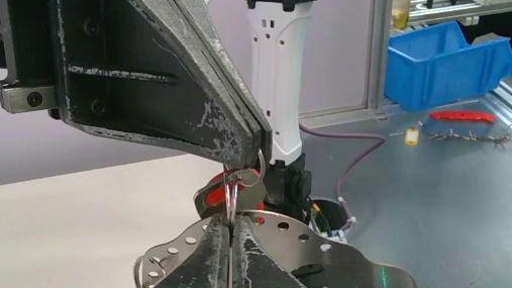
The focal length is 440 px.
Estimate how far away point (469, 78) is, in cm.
86.1
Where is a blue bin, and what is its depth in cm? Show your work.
Position in the image: (443, 71)
Endpoints: (386, 78), (510, 47)
Apparent size = sqrt((510 - 386)^2 + (78 - 47)^2) = 128 px
Real size ≈ 23.8 cm
Depth = focal length * real size / apparent size = 440 * 23.8 / 128 = 81.8 cm
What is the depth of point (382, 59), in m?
0.85
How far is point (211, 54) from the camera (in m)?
0.14
